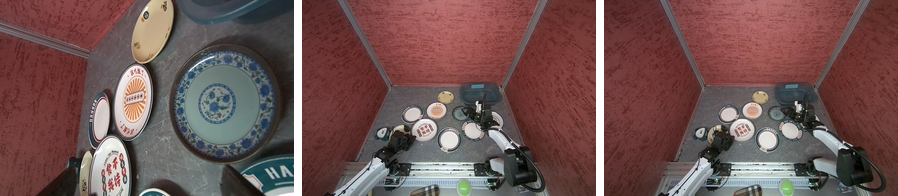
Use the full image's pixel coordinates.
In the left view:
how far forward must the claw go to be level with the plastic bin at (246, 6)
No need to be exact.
0.08 m

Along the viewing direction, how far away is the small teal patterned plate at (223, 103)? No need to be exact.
0.20 m

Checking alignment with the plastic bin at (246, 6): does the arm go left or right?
right

